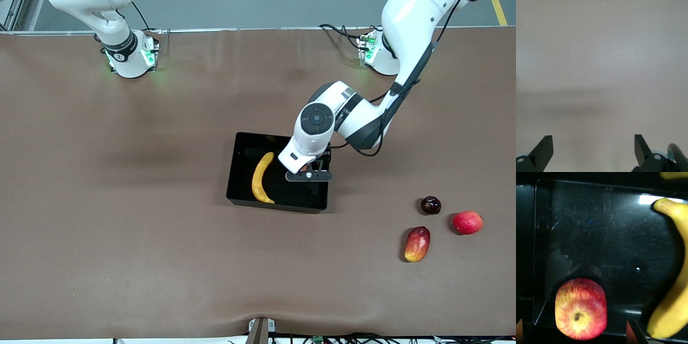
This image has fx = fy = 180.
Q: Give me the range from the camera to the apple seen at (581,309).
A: From the lens, the apple seen at (581,309) is about 19.8 centimeters away.
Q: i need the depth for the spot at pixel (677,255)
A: Along the camera's viewing axis, the spot at pixel (677,255) is 25.4 centimeters out.
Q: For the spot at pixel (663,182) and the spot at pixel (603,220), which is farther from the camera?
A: Checking the spot at pixel (663,182) against the spot at pixel (603,220), the farther from the camera turns out to be the spot at pixel (603,220).
